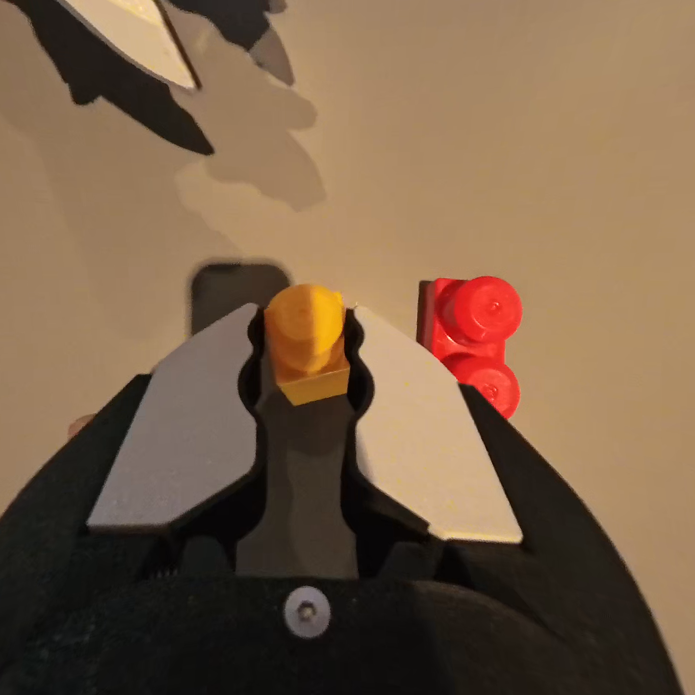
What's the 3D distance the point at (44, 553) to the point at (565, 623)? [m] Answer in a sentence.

The segment joining the point at (44, 553) and the point at (565, 623) has a length of 0.074 m.

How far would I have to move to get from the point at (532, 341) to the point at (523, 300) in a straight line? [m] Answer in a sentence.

The point at (532, 341) and the point at (523, 300) are 0.020 m apart.

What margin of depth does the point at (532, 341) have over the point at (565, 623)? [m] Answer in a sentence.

The camera's distance to the point at (532, 341) is greater than its distance to the point at (565, 623) by 0.142 m.

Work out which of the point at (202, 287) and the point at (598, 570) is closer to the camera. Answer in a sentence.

Looking at the point at (202, 287) and the point at (598, 570), the camera sits closer to the point at (598, 570).

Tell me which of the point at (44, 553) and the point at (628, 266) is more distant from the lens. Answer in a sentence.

Looking at the point at (44, 553) and the point at (628, 266), the one further back is the point at (628, 266).

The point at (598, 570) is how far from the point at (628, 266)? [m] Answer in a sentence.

The direct distance between the point at (628, 266) and the point at (598, 570) works out to 0.188 m.

